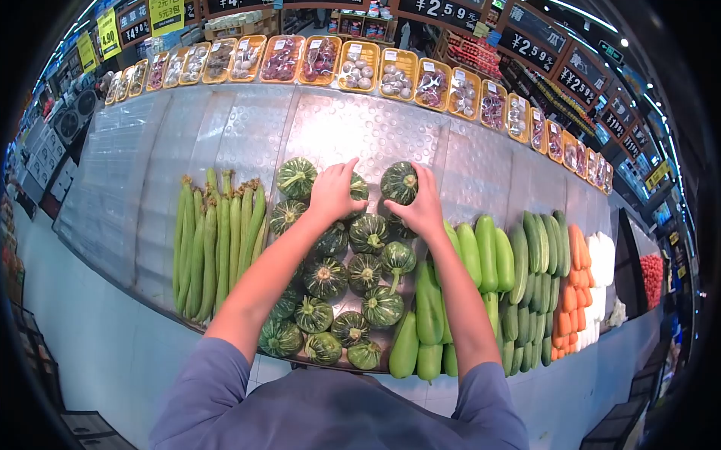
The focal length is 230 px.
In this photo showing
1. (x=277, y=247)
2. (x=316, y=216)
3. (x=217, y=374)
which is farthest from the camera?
(x=316, y=216)

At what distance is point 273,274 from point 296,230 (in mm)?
96

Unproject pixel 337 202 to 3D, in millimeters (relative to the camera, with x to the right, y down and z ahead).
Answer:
(-47, -47, 481)

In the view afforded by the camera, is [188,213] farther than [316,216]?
Yes

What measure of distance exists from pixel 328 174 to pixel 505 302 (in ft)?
2.160

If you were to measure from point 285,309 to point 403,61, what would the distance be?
31.57 inches

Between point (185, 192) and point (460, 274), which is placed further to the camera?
point (185, 192)

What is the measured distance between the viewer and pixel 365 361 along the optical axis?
0.559 meters

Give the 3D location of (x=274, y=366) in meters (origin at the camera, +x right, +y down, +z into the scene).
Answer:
(-0.574, 0.952, 1.277)

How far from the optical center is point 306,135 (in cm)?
61.7

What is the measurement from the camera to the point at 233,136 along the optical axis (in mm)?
605

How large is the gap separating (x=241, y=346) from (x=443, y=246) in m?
0.399

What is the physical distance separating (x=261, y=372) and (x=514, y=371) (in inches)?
56.95

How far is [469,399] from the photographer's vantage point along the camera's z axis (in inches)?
9.86

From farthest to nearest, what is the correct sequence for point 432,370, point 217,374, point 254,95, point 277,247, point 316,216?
1. point 254,95
2. point 432,370
3. point 316,216
4. point 277,247
5. point 217,374

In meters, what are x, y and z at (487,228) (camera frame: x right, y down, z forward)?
(0.384, 0.012, 0.631)

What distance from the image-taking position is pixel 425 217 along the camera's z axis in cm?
46.2

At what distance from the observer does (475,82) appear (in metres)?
0.609

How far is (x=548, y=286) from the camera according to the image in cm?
62.3

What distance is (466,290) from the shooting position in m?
0.402

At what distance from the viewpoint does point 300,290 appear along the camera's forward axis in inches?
22.39

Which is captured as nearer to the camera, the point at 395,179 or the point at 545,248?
the point at 395,179

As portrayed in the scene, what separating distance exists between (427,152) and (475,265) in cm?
35.4
